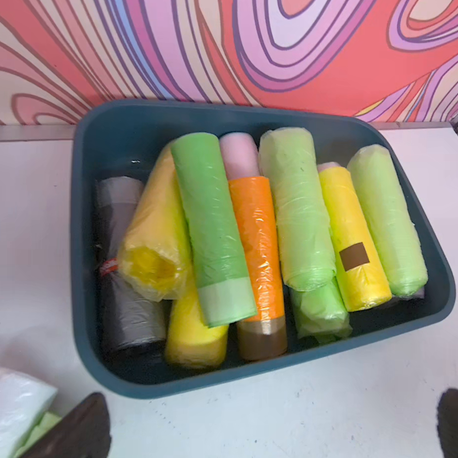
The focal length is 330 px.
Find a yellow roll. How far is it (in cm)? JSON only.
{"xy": [362, 279], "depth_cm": 29.7}
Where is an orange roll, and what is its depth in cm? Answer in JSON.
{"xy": [263, 339], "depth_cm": 28.2}
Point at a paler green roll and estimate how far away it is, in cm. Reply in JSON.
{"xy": [286, 147], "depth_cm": 32.6}
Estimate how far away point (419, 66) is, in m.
0.521
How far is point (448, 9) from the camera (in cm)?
44.5
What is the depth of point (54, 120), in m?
0.377
